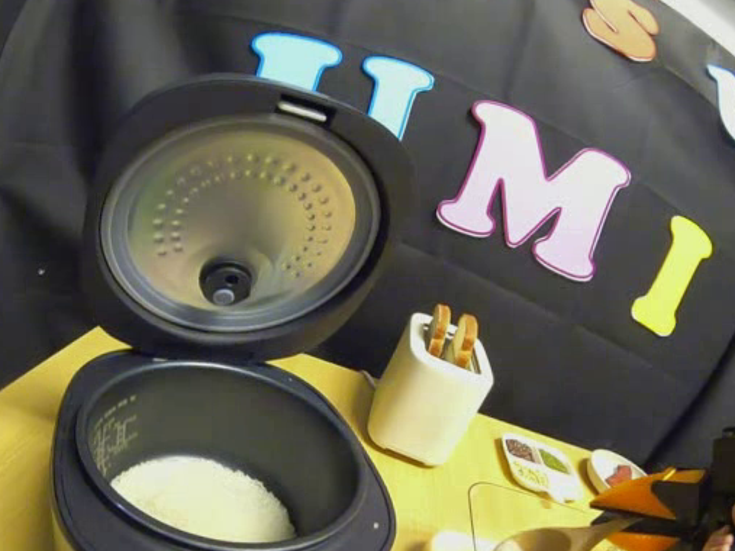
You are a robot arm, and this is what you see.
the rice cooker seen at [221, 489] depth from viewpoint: 0.333 m
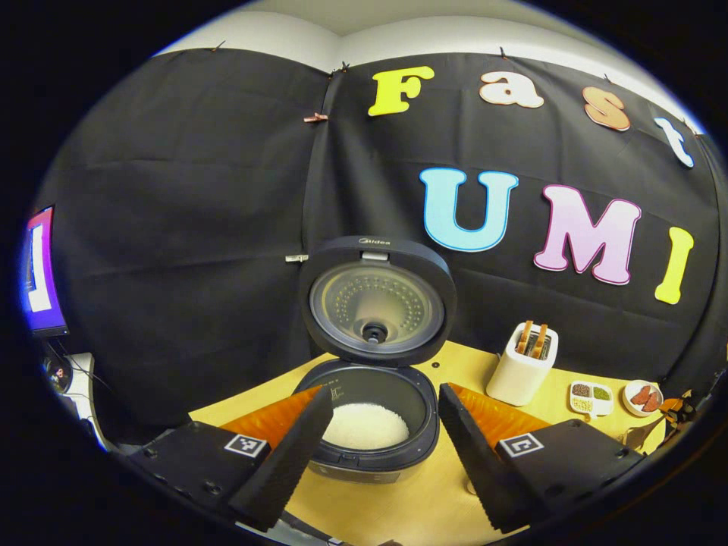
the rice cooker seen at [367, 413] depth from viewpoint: 0.384 m
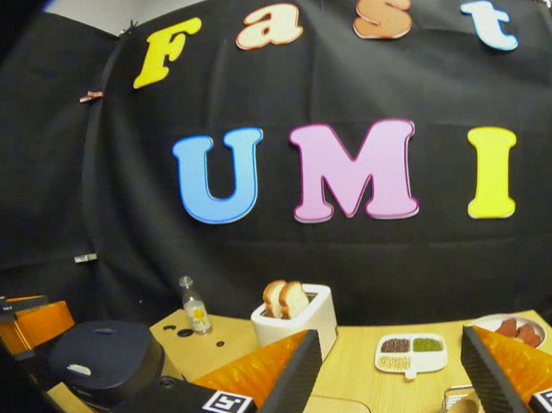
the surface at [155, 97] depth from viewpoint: 0.940 m
